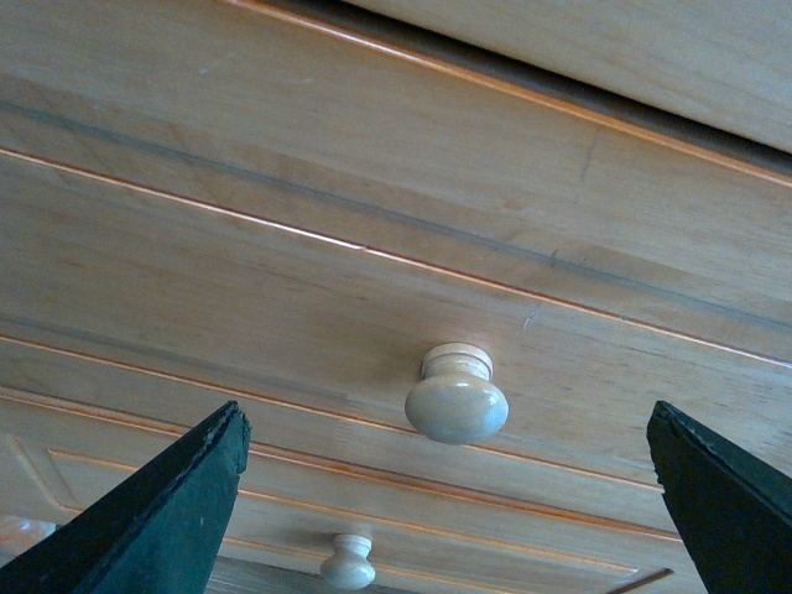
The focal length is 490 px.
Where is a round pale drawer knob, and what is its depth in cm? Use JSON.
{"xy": [454, 407], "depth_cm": 11.6}
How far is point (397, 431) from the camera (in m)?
0.160
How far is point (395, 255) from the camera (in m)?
0.108
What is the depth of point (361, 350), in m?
0.132
